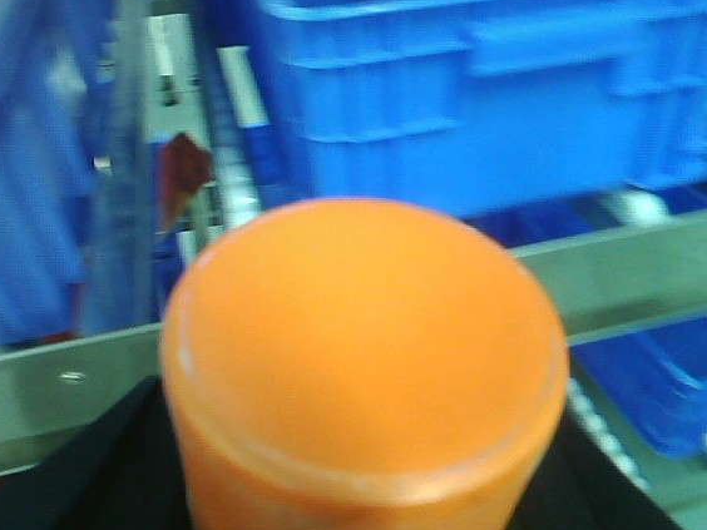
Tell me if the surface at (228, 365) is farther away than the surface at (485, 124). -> No.
